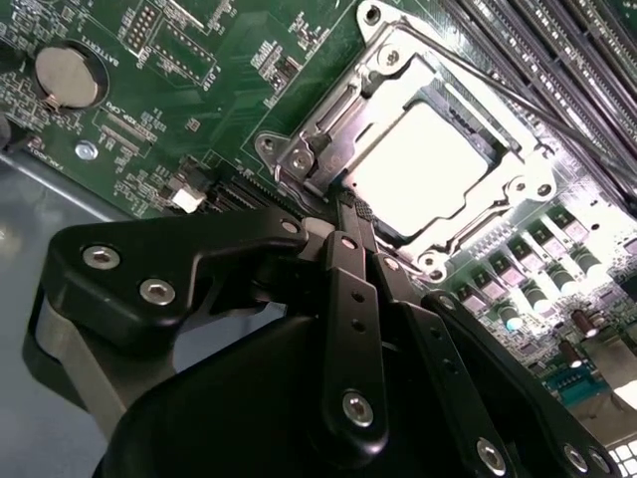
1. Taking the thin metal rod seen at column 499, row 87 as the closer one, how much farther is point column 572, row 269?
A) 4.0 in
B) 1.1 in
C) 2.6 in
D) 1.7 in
D)
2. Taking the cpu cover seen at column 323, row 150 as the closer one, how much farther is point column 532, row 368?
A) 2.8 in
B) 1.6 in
A)
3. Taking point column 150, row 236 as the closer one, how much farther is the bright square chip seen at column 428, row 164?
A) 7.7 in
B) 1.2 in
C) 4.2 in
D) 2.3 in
D)
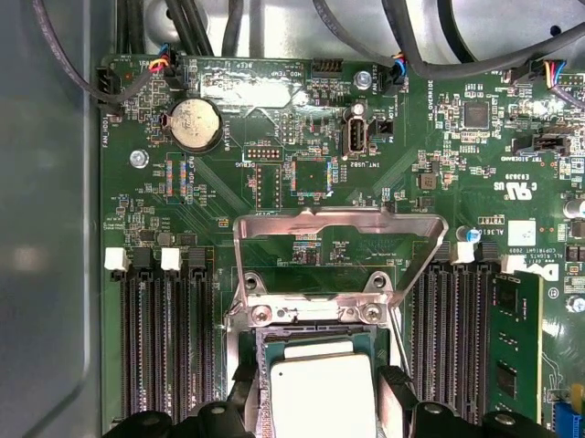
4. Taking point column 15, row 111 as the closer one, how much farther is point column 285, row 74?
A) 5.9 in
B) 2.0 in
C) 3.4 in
B)
